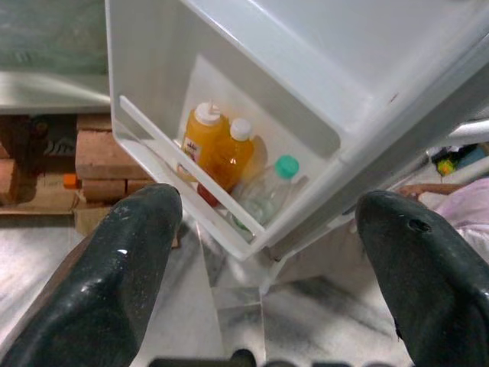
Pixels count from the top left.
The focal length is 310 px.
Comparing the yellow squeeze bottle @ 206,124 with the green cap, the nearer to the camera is the green cap.
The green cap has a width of 28 millimeters.
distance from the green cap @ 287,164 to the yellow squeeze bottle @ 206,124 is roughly 148 millimeters
